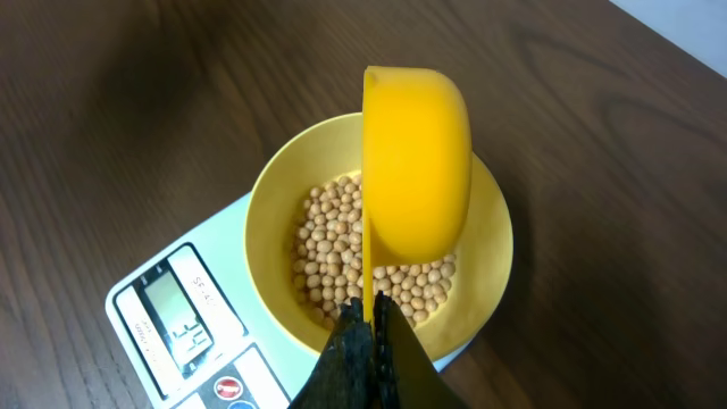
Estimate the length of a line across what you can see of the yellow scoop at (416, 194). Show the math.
True size ≈ 2.9 cm
Edges: (362, 194), (468, 194)
Apparent size = 468 - 362 = 106 px
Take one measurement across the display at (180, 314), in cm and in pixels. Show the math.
True size ≈ 1.9 cm
Edges: (162, 325), (192, 308)
Apparent size = √((192 - 162)² + (325 - 308)²) = 34 px
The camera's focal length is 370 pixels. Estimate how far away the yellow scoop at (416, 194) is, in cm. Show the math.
Depth = focal length · true size / apparent size = 370 · 2.9 / 106 = 10.1 cm
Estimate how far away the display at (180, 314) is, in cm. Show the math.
Depth = focal length · true size / apparent size = 370 · 1.9 / 34 = 20.7 cm
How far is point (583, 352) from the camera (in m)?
0.223
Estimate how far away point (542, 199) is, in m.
0.264
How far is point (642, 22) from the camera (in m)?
0.338
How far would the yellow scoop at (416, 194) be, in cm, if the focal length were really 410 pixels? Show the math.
Depth = focal length · true size / apparent size = 410 · 2.9 / 106 = 11.2 cm
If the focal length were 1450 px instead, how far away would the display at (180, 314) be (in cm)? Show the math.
Depth = focal length · true size / apparent size = 1450 · 1.9 / 34 = 81.0 cm
